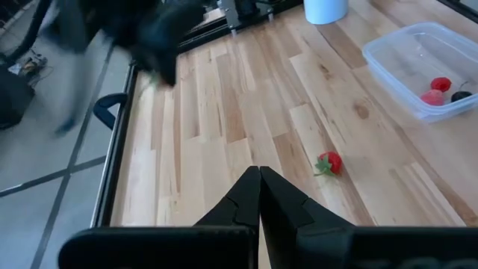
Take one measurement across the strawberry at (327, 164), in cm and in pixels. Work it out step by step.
True size ≈ 3.5 cm
Opposite edges: (316, 164), (341, 164)
Apparent size = 341 - 316 = 25 px
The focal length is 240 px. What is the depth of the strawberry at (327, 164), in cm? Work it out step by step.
Distance from the camera = focal length · true size / apparent size = 240 · 3.5 / 25 = 33.6 cm
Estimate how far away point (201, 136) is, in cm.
48.1
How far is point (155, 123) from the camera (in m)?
0.551
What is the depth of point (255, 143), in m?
0.428
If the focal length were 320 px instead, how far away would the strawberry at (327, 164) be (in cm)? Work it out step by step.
Distance from the camera = focal length · true size / apparent size = 320 · 3.5 / 25 = 44.8 cm
